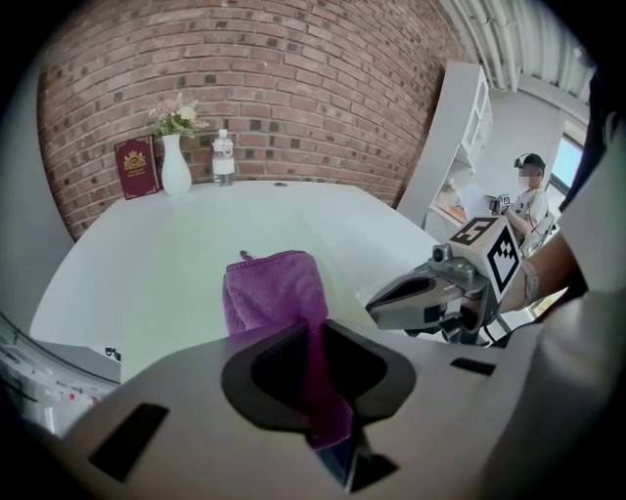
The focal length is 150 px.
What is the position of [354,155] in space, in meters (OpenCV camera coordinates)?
(0.240, -0.529, 0.745)

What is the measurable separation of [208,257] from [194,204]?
0.843ft

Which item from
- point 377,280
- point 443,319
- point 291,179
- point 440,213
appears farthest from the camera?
point 440,213

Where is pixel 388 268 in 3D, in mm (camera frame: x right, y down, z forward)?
(173, 45, 311)

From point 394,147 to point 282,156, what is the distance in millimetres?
774

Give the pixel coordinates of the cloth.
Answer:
(272, 290)

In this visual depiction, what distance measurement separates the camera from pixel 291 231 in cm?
34.5

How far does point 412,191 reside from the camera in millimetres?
1002

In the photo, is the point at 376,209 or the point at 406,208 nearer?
the point at 376,209

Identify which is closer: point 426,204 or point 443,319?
point 443,319

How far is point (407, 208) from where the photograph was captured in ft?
3.504

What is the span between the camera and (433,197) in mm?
862

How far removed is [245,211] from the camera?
38.1 cm

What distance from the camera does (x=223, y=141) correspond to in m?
0.399

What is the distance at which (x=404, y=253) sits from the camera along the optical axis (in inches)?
14.59

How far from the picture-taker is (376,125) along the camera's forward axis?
2.159ft

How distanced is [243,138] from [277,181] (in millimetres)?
236

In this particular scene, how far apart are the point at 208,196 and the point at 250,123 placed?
0.336 m
